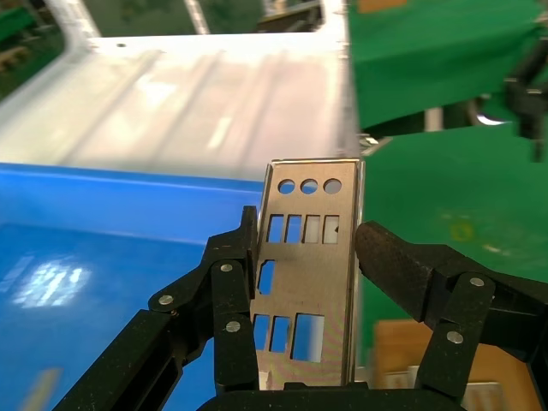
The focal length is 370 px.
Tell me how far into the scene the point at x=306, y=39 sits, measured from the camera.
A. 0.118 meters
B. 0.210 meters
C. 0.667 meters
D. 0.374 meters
C.
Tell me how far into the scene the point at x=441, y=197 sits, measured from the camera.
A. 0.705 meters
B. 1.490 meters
A.
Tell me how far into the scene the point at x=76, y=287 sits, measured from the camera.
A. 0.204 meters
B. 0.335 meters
B.
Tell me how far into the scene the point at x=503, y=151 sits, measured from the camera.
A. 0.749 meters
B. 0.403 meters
A.
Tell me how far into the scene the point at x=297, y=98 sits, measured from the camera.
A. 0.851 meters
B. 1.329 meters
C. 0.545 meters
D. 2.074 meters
C.
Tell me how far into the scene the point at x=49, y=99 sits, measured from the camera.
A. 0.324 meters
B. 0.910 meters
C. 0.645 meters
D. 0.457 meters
C.
